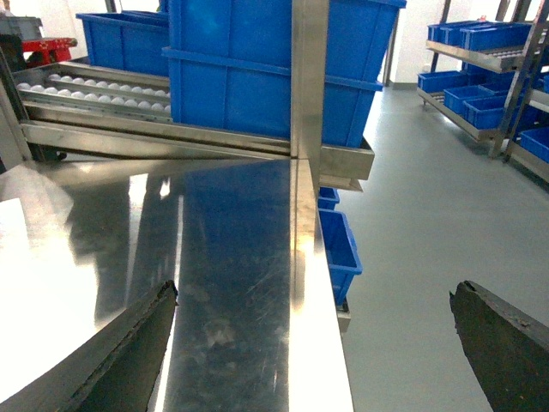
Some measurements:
The camera is separated from the spot at <263, 252> by 453 mm.
The camera is separated from the spot at <492, 297> by 87 mm.
The camera is separated from the spot at <184, 342> by 329 mm.
